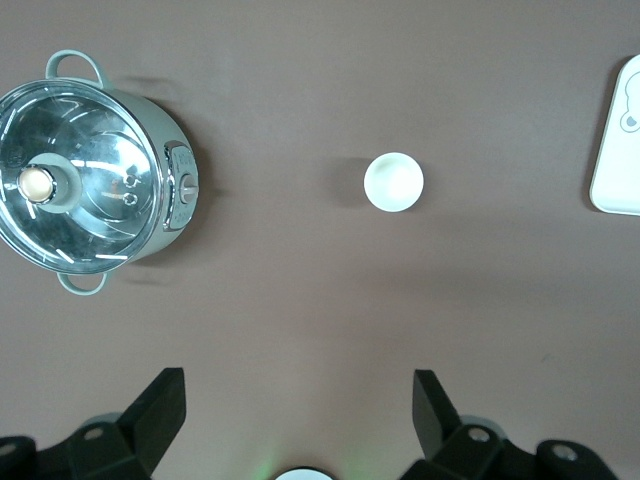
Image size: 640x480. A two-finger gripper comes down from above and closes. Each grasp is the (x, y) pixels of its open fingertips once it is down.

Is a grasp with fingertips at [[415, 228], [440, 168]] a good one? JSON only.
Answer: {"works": false, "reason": "misses"}

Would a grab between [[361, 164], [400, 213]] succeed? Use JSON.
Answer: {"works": true}

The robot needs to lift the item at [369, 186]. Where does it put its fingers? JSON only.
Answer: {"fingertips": [[376, 209], [404, 151]]}

